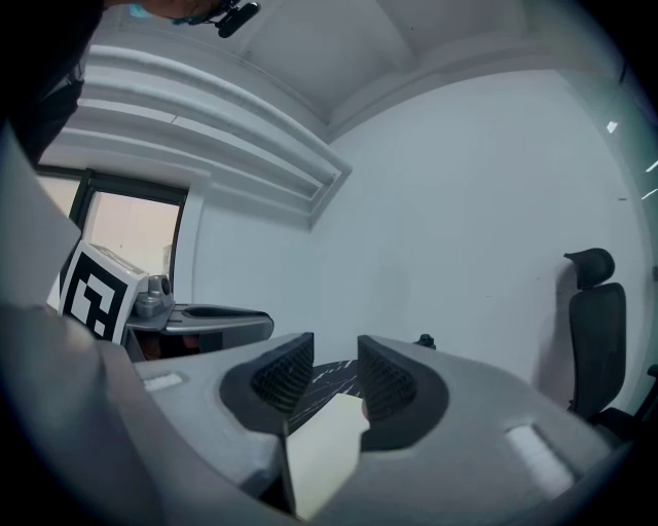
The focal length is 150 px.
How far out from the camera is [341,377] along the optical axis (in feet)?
1.852

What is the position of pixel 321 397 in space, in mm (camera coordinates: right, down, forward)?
(-35, 487, 441)

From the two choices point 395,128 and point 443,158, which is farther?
point 395,128

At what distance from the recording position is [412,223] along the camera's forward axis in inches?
34.43

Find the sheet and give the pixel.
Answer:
[321,453]

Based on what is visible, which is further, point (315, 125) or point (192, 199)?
point (315, 125)

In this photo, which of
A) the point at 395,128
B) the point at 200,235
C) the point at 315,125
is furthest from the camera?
the point at 315,125

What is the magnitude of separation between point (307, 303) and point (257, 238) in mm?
749

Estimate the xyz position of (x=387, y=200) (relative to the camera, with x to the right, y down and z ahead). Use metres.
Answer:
(0.390, -0.409, 1.010)

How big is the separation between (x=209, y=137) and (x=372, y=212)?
130.0cm

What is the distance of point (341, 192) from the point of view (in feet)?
4.332

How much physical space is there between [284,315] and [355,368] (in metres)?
0.797

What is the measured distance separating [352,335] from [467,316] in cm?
75.9

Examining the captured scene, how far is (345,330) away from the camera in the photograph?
44.06 inches

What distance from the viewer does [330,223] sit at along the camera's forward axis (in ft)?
4.488

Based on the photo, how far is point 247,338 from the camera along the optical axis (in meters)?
0.126

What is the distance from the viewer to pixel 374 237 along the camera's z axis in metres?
1.051

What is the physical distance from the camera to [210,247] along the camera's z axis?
2.899ft
